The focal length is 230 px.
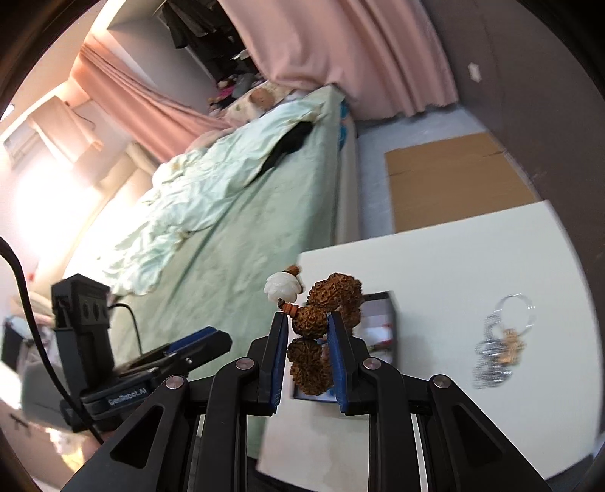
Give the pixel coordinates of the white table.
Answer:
(473, 257)

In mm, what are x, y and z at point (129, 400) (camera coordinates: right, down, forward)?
(-108, 85, 92)

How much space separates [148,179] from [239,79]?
1397 millimetres

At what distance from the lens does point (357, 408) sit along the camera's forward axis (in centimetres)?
6.3

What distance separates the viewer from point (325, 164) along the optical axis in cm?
64.6

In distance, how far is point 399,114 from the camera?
138.5 centimetres

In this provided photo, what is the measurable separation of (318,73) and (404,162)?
79.1cm

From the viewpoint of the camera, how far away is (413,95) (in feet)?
3.640

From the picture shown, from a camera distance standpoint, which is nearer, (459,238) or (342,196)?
(459,238)

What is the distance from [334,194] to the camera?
0.659m

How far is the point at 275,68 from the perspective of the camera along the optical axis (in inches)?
42.20

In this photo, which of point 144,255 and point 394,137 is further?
point 394,137

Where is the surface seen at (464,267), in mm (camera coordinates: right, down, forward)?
(200, 8, 245)

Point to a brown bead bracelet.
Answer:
(318, 329)

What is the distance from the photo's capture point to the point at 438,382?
0.064 m

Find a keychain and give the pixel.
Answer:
(499, 348)

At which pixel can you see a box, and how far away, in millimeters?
(382, 322), 261 millimeters

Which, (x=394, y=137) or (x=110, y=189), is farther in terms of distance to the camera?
(x=110, y=189)

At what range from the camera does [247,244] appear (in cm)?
52.6

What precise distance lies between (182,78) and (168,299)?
2225 mm

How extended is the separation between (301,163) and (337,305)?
0.593m
